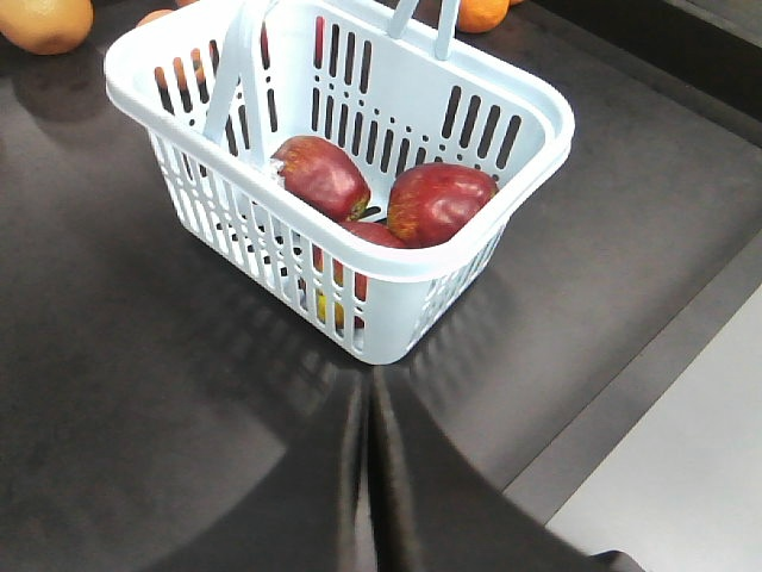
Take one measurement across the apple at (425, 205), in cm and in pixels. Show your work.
Physical size ≈ 7.0 cm
Opposite edges: (396, 235), (466, 165)
Size in pixels = sqrt((466 - 396)^2 + (235 - 165)^2) = 99 px
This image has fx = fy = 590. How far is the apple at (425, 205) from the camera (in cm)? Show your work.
Depth = focal length * physical size / size in pixels = 590 * 7.0 / 99 = 41.7 cm
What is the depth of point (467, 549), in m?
0.060
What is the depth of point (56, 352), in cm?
39.9
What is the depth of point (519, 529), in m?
0.065
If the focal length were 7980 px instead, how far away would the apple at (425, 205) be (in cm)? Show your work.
Depth = focal length * physical size / size in pixels = 7980 * 7.0 / 99 = 564.2 cm
